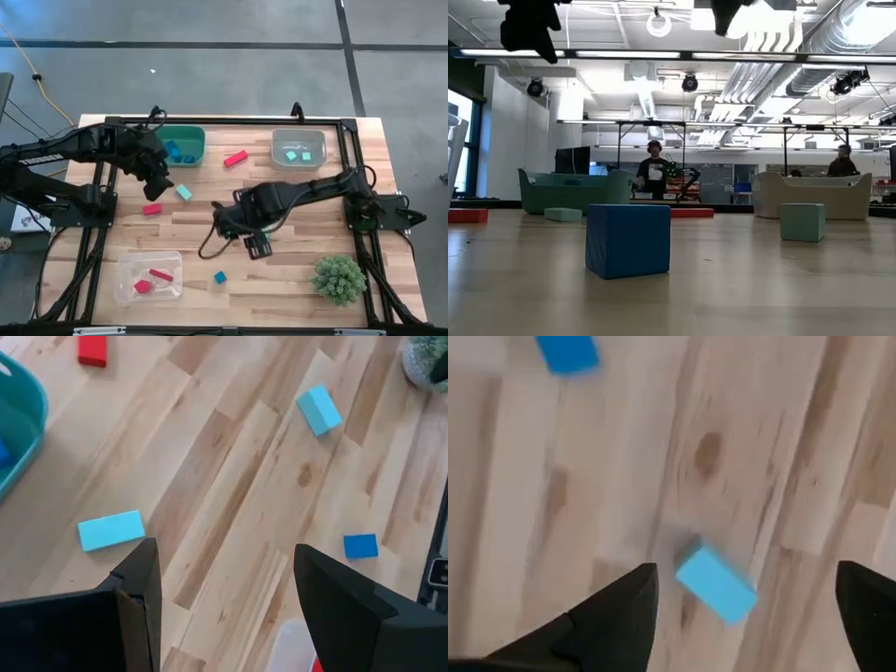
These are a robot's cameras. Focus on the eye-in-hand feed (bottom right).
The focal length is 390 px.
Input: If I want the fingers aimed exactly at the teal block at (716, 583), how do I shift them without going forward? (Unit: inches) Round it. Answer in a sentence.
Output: To point right at the teal block at (716, 583), I need to shift 0 in left and 4 in down.
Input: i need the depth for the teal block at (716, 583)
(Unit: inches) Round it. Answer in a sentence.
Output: The teal block at (716, 583) is at a depth of 11 in.
